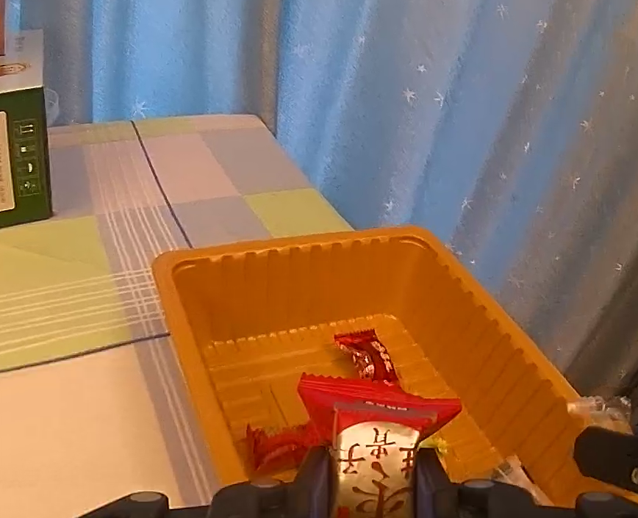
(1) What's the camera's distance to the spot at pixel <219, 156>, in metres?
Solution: Approximately 0.624 metres
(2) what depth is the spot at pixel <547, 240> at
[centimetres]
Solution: Approximately 103.2 centimetres
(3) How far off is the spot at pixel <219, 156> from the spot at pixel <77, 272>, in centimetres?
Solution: Approximately 25.6 centimetres
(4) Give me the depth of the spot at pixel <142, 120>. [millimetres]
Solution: Approximately 681 millimetres
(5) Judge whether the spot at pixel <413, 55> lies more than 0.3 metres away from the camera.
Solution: Yes
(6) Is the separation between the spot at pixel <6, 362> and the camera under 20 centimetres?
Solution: No
